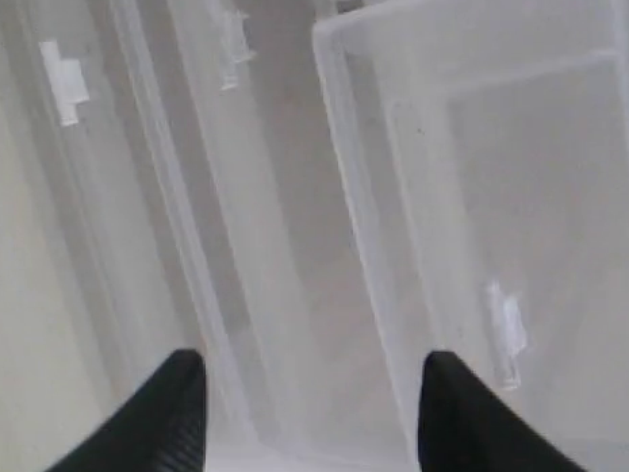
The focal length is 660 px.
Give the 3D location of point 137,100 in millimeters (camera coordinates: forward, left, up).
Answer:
(239, 63, 48)

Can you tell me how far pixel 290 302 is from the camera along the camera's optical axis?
24.3cm

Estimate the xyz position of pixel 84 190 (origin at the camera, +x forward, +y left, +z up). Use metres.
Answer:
(0.266, 0.091, 0.018)

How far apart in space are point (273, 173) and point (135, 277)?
0.081 meters

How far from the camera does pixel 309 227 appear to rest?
0.749 feet

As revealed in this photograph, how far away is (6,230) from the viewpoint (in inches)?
9.66

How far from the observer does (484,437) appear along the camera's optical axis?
3.44 inches

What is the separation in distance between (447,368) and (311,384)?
0.148m

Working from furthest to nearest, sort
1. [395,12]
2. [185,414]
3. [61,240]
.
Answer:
[61,240] → [395,12] → [185,414]

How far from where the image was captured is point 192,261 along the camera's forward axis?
0.836 feet

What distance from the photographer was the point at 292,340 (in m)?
0.248

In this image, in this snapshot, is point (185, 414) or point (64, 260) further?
point (64, 260)

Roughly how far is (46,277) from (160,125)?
0.245 feet

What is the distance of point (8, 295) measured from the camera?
0.798ft

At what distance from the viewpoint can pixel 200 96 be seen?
22.9 cm

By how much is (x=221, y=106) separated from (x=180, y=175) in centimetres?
3.2

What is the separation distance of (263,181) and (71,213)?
0.088m

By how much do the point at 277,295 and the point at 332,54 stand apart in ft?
0.293

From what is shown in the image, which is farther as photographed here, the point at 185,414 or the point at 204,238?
the point at 204,238

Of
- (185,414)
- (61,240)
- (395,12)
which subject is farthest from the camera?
(61,240)

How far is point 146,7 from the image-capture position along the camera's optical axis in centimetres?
22.6

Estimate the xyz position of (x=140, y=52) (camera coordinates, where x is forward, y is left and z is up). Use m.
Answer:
(0.232, 0.060, 0.064)

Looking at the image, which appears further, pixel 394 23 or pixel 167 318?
pixel 167 318
